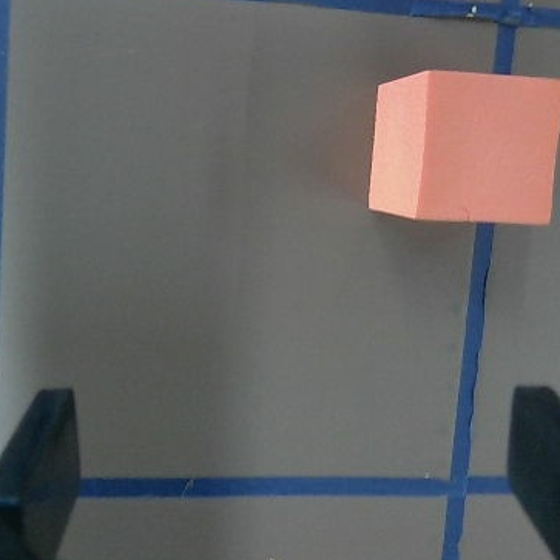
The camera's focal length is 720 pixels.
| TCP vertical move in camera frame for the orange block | Up. |
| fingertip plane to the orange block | 12.9 centimetres. |
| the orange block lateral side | Right. |
